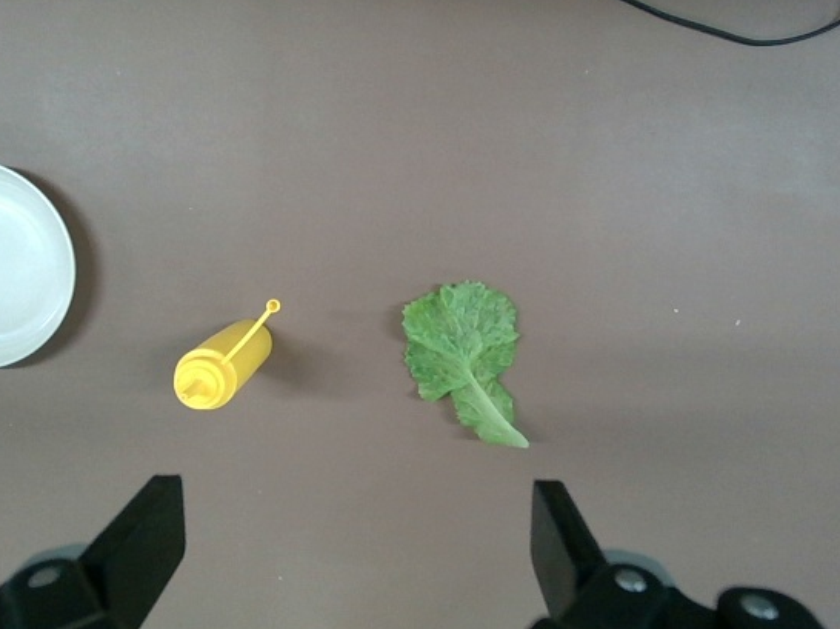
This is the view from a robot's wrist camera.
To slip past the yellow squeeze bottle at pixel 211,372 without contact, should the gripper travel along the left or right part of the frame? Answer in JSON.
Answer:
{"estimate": "right"}
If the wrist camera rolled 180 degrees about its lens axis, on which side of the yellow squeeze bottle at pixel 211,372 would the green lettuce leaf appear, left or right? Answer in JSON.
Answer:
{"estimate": "left"}
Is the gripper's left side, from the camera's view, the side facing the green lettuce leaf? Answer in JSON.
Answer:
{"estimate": "no"}
